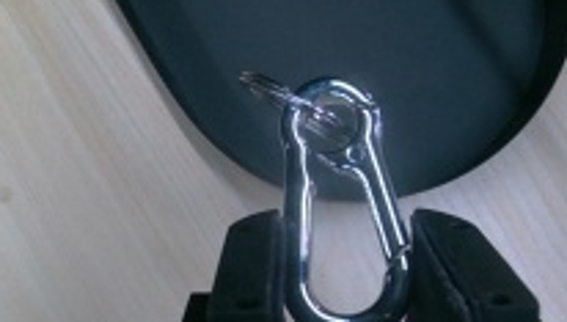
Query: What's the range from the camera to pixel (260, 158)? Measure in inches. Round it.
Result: Roughly 9 in.
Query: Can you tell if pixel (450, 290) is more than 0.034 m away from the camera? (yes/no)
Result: yes
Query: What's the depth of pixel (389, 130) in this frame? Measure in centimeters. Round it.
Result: Depth: 24 cm.
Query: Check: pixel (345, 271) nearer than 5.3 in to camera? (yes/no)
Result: no
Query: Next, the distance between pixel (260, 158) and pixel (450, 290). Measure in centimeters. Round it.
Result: Close to 16 cm.
